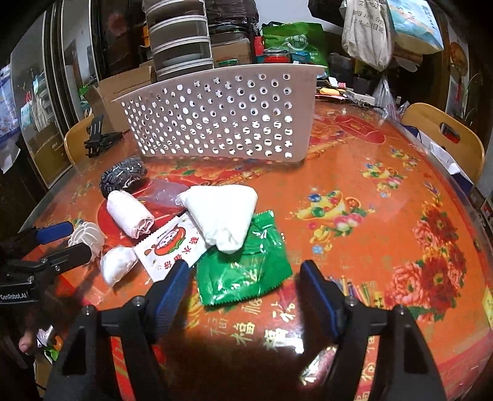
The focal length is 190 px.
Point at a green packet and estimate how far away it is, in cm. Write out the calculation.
Position in the image: (243, 262)
Opposite edges: (196, 272), (285, 247)
Apparent size = sqrt((285 - 196)**2 + (272 - 247)**2) = 92 px
Real size ~ 6.4 cm
Distance from the camera = focal length * real size / apparent size = 190 * 6.4 / 92 = 13.2 cm
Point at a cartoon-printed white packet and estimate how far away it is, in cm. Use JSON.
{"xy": [173, 247], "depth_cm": 14.0}
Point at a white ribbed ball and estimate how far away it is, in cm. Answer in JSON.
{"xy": [88, 236], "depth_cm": 13.1}
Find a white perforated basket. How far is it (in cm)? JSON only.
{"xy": [216, 117], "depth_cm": 19.3}
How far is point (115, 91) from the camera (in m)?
0.37
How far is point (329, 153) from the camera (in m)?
0.24
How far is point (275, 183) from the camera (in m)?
0.20
